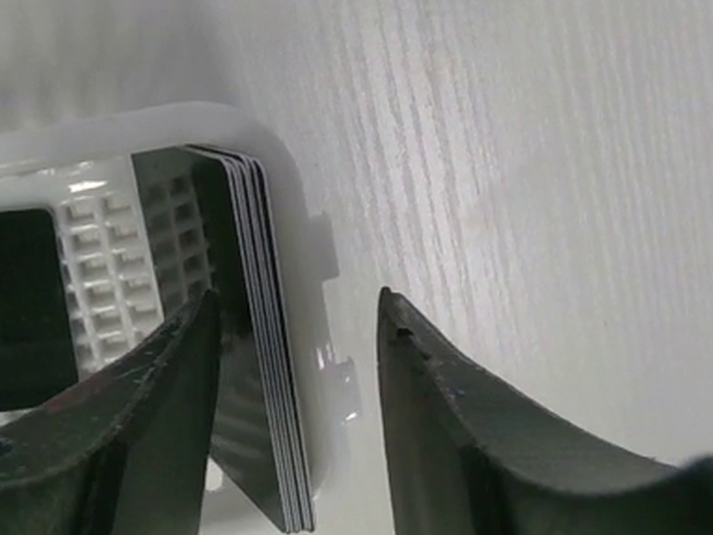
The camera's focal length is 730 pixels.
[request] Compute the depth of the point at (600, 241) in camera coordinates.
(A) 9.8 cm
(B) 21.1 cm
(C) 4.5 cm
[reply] B
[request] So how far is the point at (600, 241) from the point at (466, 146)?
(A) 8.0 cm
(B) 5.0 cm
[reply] B
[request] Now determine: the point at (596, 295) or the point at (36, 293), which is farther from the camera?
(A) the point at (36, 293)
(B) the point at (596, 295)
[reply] B
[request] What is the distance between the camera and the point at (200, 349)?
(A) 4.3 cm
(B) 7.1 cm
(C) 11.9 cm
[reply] C
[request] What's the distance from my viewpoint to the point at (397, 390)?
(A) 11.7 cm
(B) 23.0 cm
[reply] A
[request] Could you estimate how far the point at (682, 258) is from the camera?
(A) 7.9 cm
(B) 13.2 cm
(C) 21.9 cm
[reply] C
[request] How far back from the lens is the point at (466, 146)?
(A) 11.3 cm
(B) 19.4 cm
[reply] B
